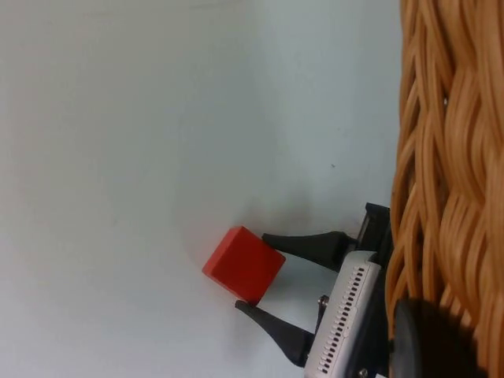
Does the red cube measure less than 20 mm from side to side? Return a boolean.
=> false
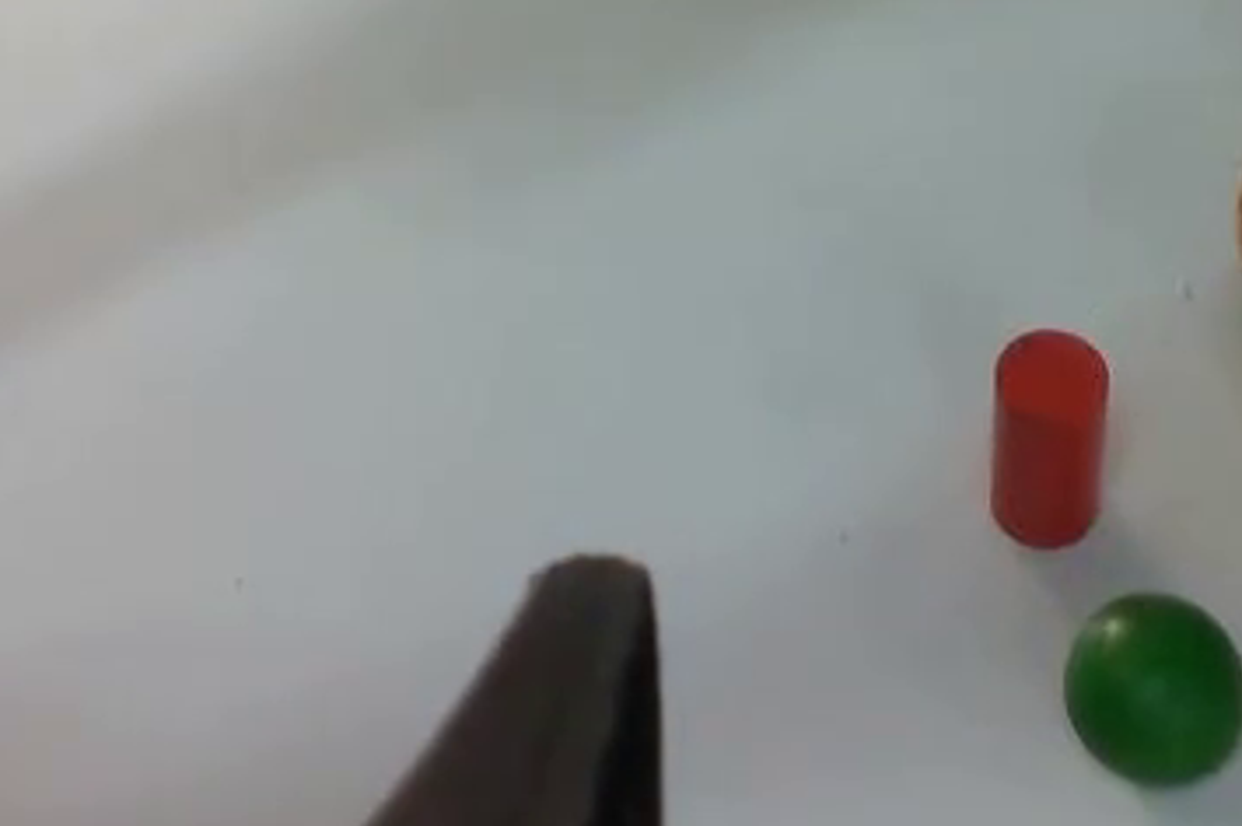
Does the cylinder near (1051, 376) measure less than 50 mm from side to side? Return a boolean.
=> true
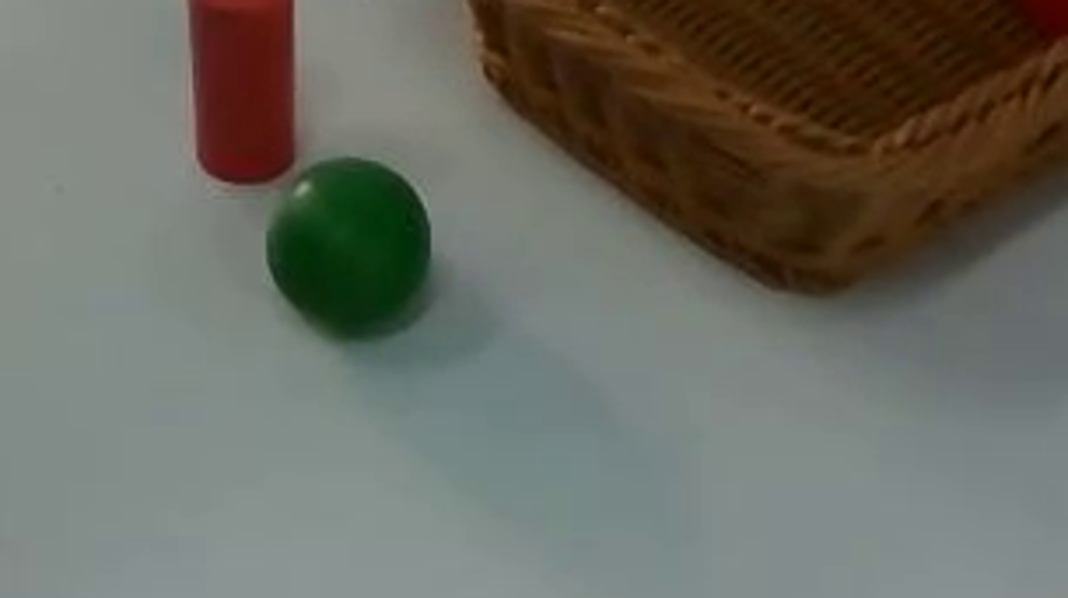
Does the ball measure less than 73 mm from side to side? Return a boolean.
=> true
